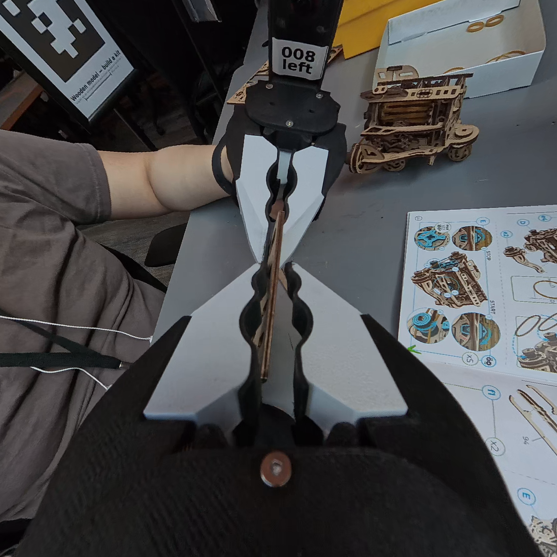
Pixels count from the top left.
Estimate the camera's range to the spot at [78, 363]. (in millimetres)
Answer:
It's 298 millimetres away.
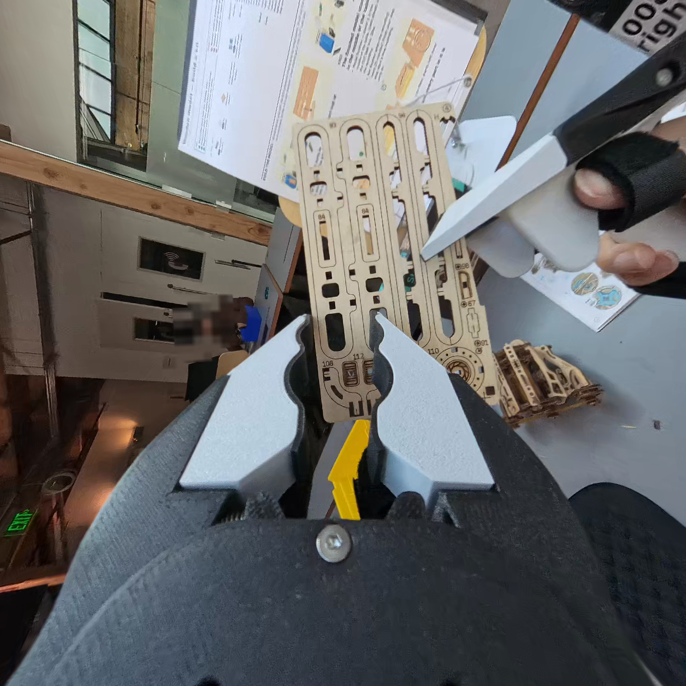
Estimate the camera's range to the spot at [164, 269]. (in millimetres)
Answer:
It's 4145 millimetres away.
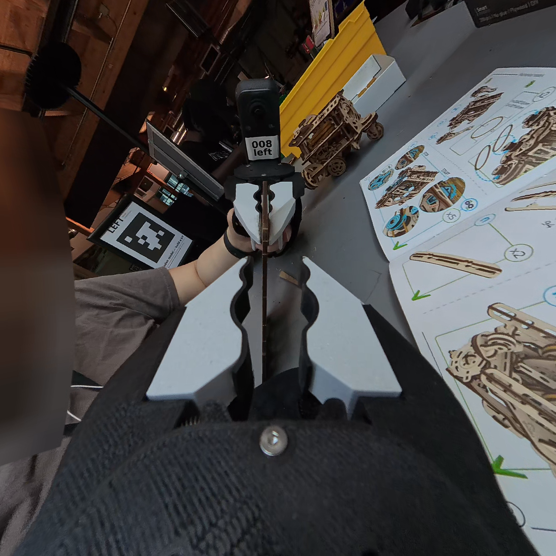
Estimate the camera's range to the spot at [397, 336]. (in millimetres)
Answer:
It's 80 millimetres away.
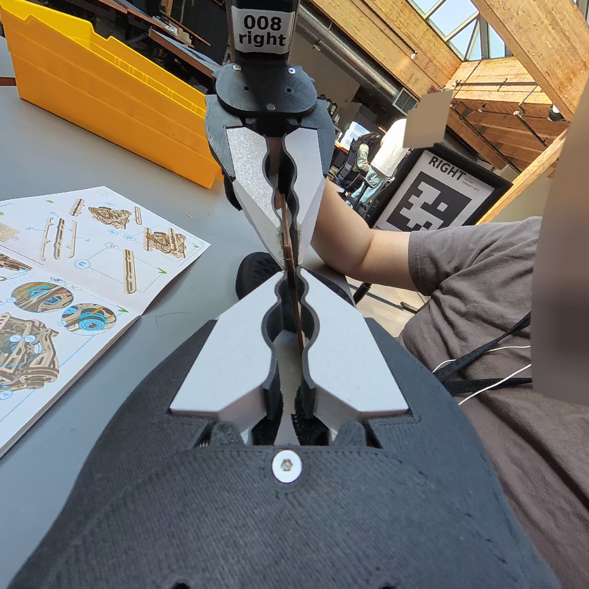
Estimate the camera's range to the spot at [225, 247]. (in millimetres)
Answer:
It's 345 millimetres away.
